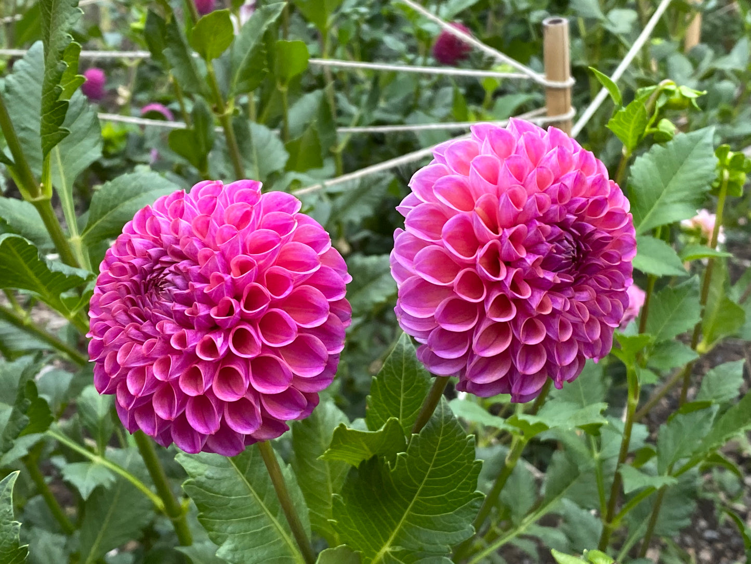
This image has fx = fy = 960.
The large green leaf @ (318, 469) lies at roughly 408 millimetres from the camera.
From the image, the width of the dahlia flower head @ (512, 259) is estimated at 97 millimetres.
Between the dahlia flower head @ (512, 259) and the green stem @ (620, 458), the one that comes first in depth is the dahlia flower head.
